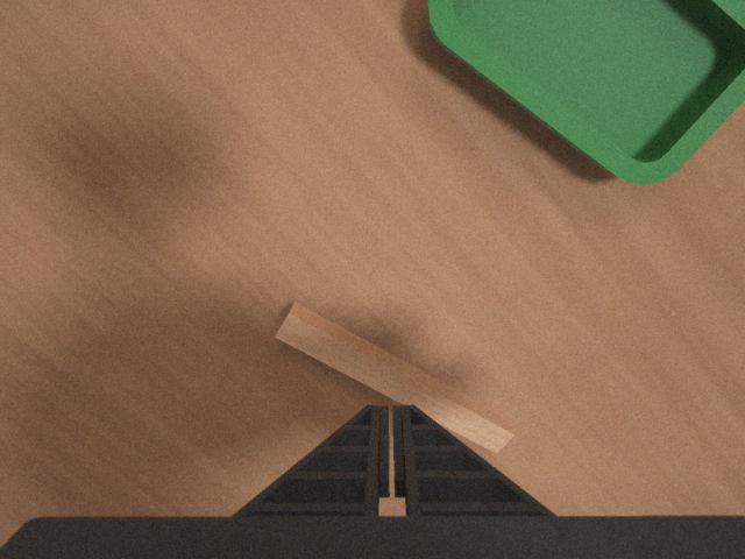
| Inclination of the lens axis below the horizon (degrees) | 66 |
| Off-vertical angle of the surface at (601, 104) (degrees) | 90 |
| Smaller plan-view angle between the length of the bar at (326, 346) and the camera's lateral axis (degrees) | 30 |
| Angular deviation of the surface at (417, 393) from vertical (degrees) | 90 |
